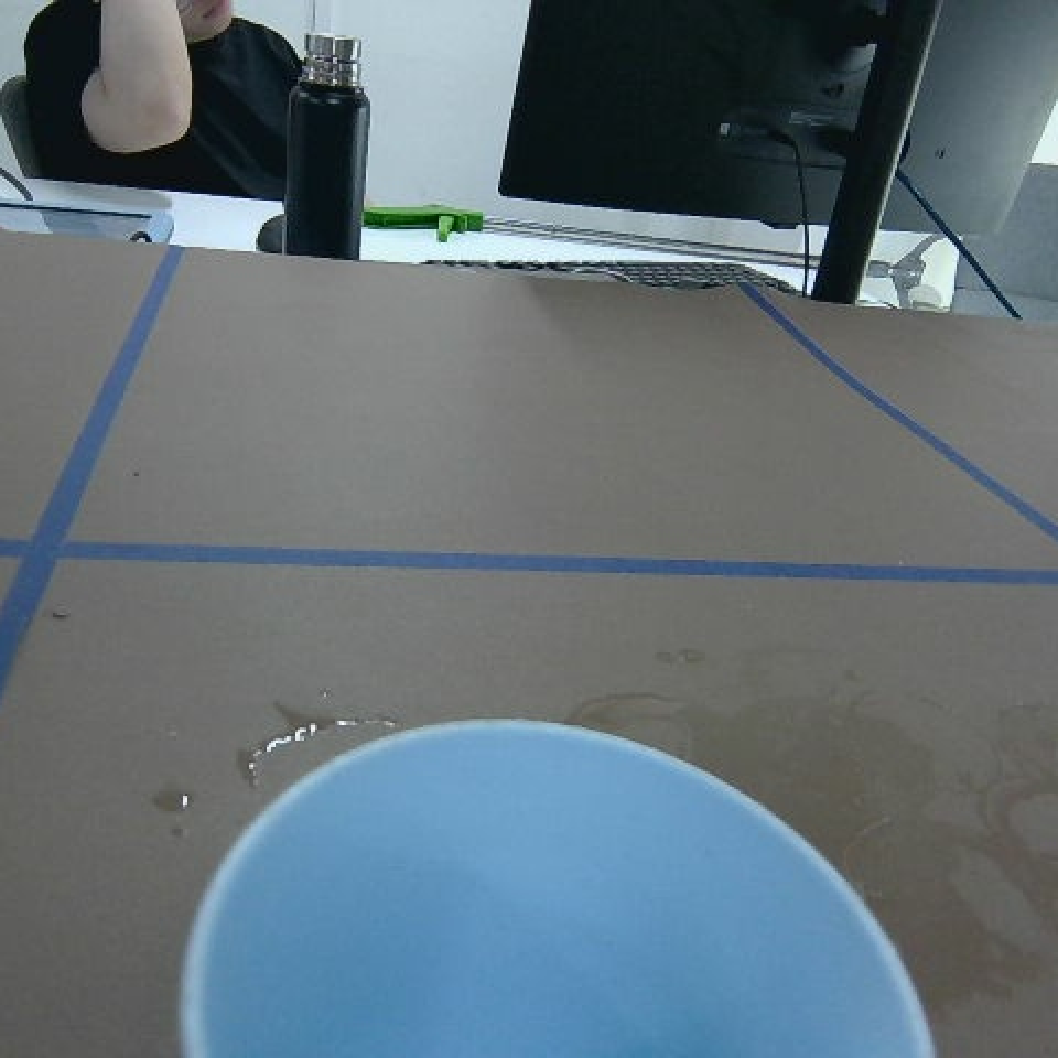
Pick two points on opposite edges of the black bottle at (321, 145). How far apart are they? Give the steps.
Real size ≈ 6.8 cm
Endpoints: (286, 143), (366, 148)
Size in the image = √((366 − 286)² + (148 − 143)²) = 80 px
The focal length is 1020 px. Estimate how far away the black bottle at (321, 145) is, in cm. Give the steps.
Distance from the camera = focal length × real size ÷ size in the image = 1020 × 6.8 ÷ 80 = 86.7 cm
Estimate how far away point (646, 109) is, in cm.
78.8
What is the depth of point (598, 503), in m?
0.41
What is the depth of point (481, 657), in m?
0.30
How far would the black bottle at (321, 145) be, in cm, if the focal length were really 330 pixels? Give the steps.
Distance from the camera = focal length × real size ÷ size in the image = 330 × 6.8 ÷ 80 = 28.1 cm
